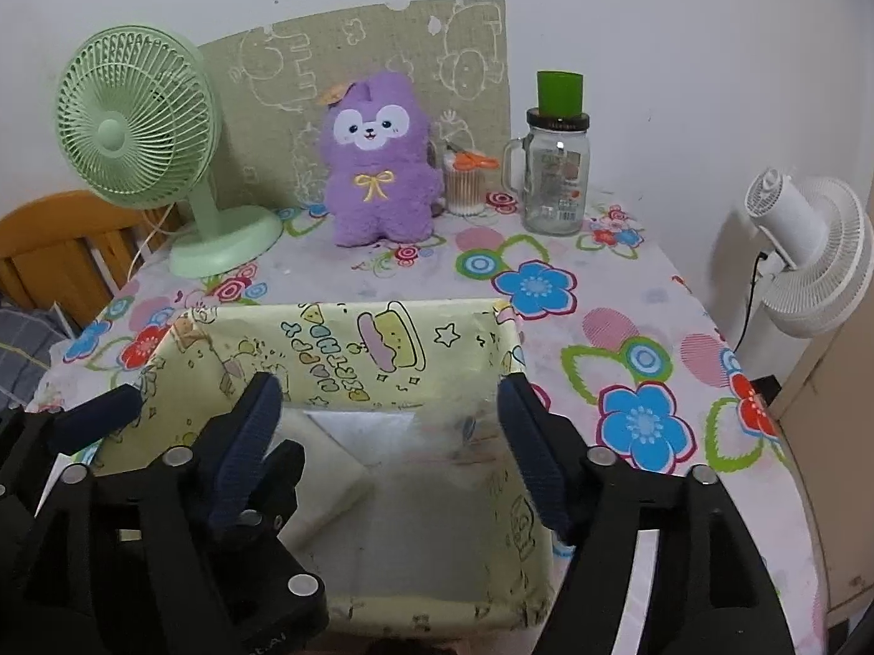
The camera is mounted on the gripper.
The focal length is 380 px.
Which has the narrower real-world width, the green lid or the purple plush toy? The green lid
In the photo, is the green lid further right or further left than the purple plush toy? Right
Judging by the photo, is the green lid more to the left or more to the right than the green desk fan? Right
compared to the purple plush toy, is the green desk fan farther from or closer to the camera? Closer
